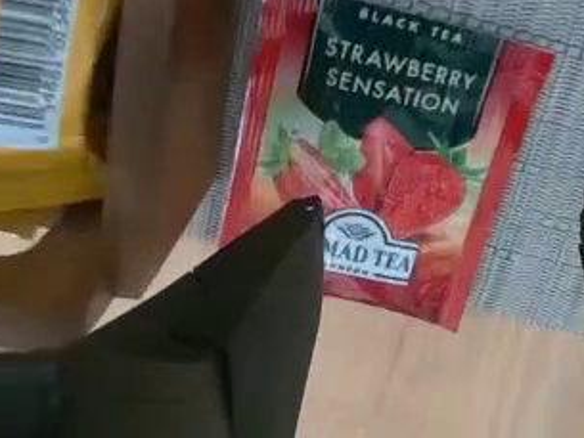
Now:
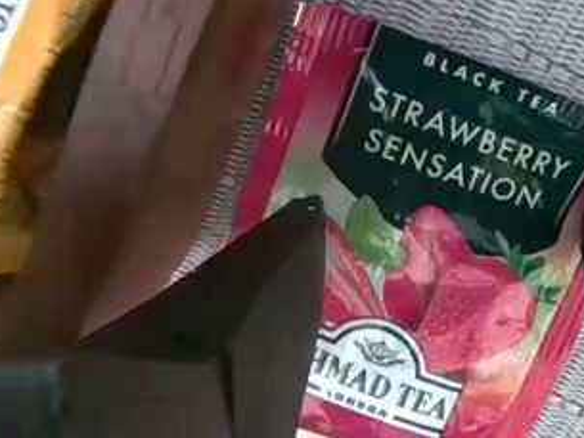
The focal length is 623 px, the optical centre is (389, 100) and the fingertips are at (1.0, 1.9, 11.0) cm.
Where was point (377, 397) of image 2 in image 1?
[359, 262]
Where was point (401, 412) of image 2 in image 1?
[378, 270]
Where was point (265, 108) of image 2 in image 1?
[248, 67]
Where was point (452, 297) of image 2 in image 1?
[402, 183]
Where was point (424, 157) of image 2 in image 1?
[369, 85]
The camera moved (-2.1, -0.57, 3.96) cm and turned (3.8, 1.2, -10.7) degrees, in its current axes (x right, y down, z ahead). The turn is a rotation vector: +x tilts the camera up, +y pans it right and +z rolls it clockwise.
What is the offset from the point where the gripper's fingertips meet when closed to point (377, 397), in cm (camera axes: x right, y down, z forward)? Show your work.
Same point in image 1: (359, 262)
Lens distortion: small
Corrected for the turn = (359, 262) rotated by (-3.8, -1.2, 10.7) degrees = (311, 297)
Shift in y = 297 - 397 = -100 px
Pixels from centre = 297 - 100 = 197 px
Depth = (focal length · move down - pixels from centre · move ahead) / shift = (623 · (-0.57) - 197 · 3.96) / (-100) = (-355.11 - 780.12) / (-100) = -1135.23 / (-100) = 11.4 cm
Right of the camera = (x - centre x) · depth / focal length = (377 - 389) · 11.4 / 623 = -0.2 cm
Down from the camera = (y - centre y) · depth / focal length = (397 - 100) · 11.4 / 623 = 5.4 cm
Offset = (right, down, depth) - fingertips = (-0.2, 5.4, 11.4) - (1.0, 1.9, 11.0) = (-1.2, 3.5, 0.4) cm
Would closing now pinch that exact spot? no
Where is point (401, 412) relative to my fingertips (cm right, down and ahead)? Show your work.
Same point in image 1: (378, 270)
Lens distortion: small
Corrected for the turn = (378, 270) rotated by (-3.8, -1.2, 10.7) degrees = (329, 309)
Shift in y = 309 - 412 = -103 px
Pixels from centre = 309 - 100 = 209 px
Depth = (focal length · move down - pixels from centre · move ahead) / shift = (623 · (-0.57) - 209 · 3.96) / (-103) = (-355.11 - 827.64) / (-103) = -1182.75 / (-103) = 11.5 cm
Right of the camera = (x - centre x) · depth / focal length = (401 - 389) · 11.5 / 623 = 0.2 cm
Down from the camera = (y - centre y) · depth / focal length = (412 - 100) · 11.5 / 623 = 5.8 cm
Offset = (right, down, depth) - fingertips = (0.2, 5.8, 11.5) - (1.0, 1.9, 11.0) = (-0.8, 3.9, 0.5) cm
Would closing now pinch that exact spot? no
